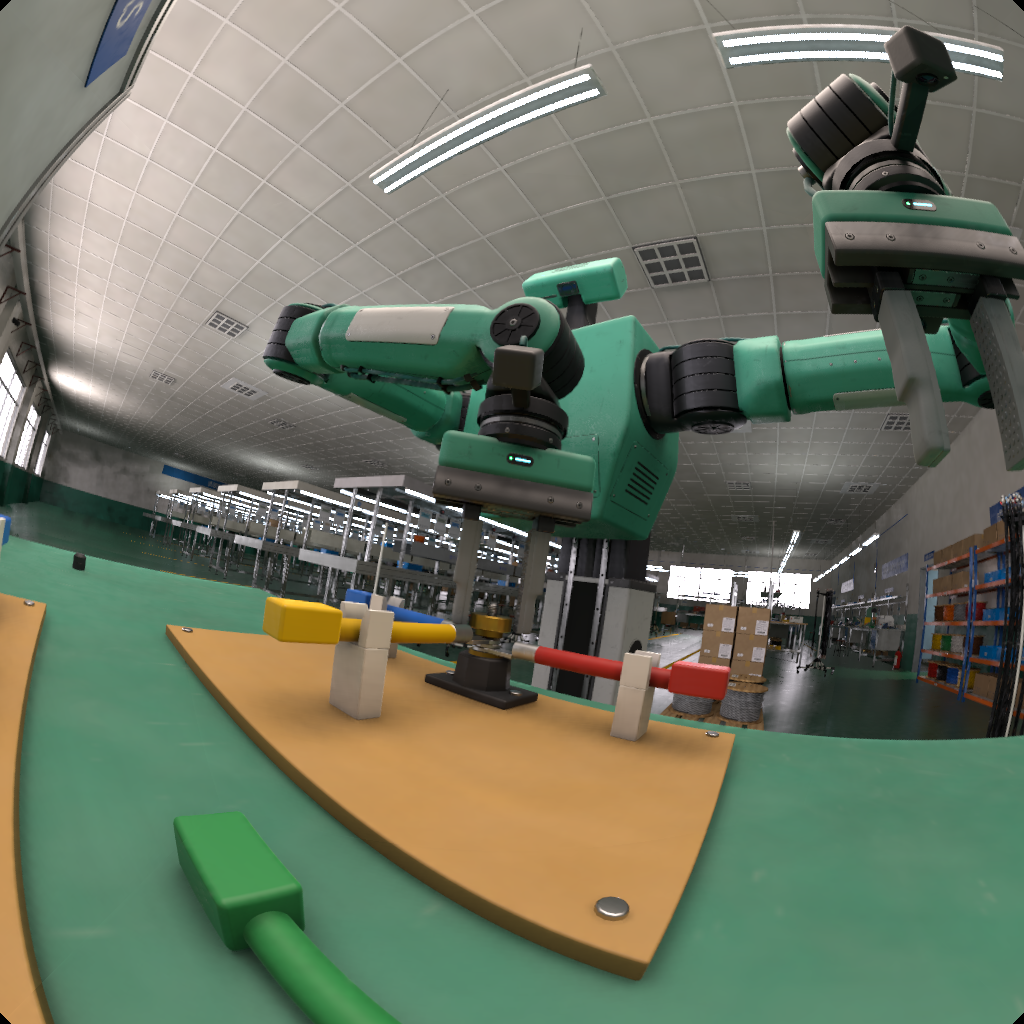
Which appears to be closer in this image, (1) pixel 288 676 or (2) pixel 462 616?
(1) pixel 288 676

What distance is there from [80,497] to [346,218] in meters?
24.085

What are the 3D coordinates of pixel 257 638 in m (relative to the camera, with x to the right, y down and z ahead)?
(-0.207, 0.103, 0.299)

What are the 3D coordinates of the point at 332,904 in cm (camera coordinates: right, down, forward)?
(-4.3, 9.5, 6.7)

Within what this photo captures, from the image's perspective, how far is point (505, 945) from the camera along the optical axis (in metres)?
0.064

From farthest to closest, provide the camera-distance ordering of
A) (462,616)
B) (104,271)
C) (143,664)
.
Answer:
(104,271) → (462,616) → (143,664)

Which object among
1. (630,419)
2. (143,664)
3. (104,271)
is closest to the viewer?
(143,664)

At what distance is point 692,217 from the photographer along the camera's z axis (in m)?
2.714

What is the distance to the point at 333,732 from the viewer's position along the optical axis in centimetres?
16.4

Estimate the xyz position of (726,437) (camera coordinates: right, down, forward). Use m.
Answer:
(3.735, -1.297, 6.810)

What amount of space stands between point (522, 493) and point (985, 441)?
7.331 metres

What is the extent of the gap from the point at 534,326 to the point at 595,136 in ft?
10.378

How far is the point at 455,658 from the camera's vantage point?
4.889 m

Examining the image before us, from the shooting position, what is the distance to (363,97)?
190.2cm

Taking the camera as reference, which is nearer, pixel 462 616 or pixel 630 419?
pixel 462 616

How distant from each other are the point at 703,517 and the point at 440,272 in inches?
457.49

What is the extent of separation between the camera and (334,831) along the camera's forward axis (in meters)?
0.100

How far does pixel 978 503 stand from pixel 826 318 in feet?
13.126

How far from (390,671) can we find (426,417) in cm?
51.1

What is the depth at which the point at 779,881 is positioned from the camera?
0.082m

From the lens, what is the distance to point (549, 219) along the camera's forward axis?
308.7cm

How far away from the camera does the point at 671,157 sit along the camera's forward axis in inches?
86.45

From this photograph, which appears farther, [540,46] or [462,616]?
[540,46]
